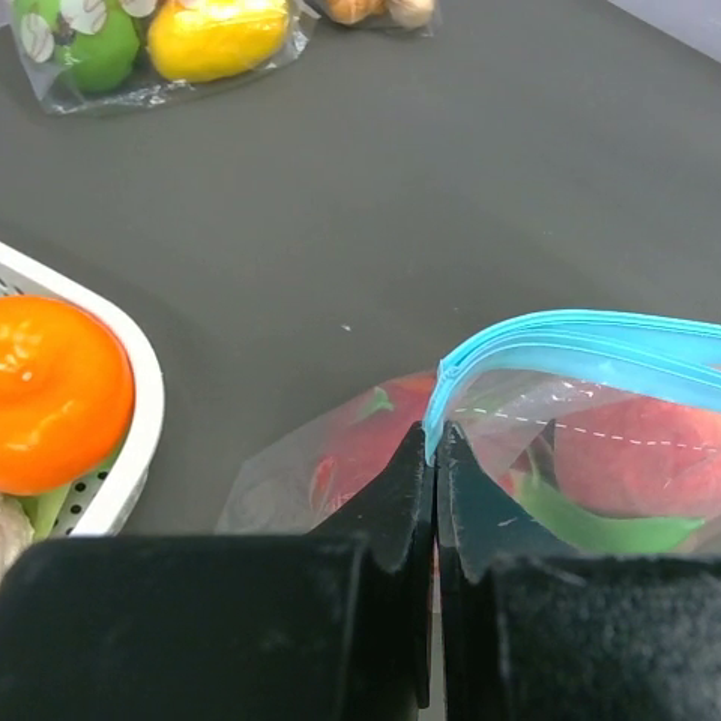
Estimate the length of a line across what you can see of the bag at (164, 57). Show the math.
Actual size ≈ 20.3 cm
Opposite edges: (21, 57), (296, 57)
Apparent size = 296 - 21 = 275 px
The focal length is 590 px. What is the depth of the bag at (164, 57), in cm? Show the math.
Depth = focal length · actual size / apparent size = 590 · 20.3 / 275 = 43.6 cm
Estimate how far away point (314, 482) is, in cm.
33.8
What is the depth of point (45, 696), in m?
0.029
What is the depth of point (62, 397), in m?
0.236
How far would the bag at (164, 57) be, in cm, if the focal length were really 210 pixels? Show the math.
Depth = focal length · actual size / apparent size = 210 · 20.3 / 275 = 15.5 cm
